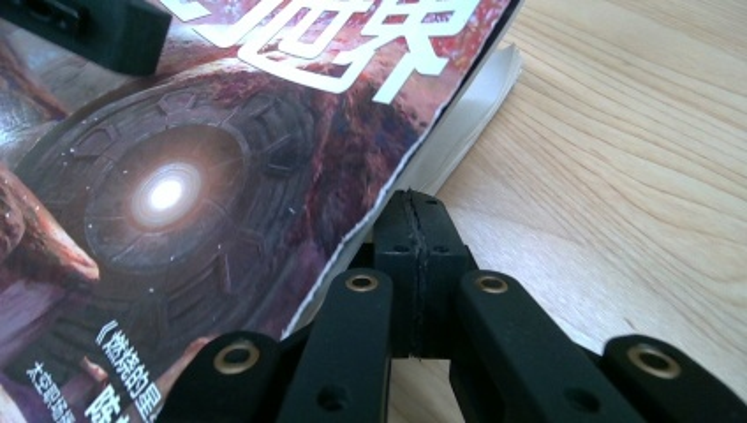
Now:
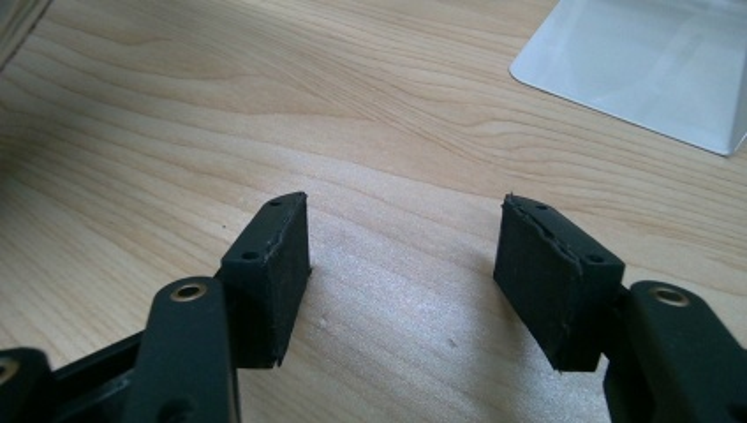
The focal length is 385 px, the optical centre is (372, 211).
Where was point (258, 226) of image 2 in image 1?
on the gripper
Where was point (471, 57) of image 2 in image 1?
[733, 150]
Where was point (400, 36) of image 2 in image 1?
[627, 96]
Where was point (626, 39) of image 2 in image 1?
out of view
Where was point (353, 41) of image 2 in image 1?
[559, 97]
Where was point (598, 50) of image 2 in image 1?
out of view
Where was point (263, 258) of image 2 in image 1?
on the gripper
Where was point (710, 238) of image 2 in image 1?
out of view
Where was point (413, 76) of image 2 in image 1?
[641, 174]
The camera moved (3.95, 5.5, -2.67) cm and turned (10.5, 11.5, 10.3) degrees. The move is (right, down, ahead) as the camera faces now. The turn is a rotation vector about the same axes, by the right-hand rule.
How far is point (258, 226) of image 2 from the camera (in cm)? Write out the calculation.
In image 1: it moves with the camera, so can't triangulate
Depth by eye ≈ 7.7 cm
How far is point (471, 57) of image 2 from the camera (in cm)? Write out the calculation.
In image 1: (733, 150)
Lens distortion: small
Without the rotation = (733, 150) rotated by (-10.5, -11.5, -10.3) degrees = (596, 177)
Parallax in x = 596 - 471 = 125 px
Pixels from centre = 596 - 372 = 224 px
Depth = (focal length * move right - pixels from centre * move ahead) / parallax = (385 * 3.95 - 224 * (-2.67)) / 125 = (1520.75 - (-598.08)) / 125 = 2118.83 / 125 = 17.0 cm
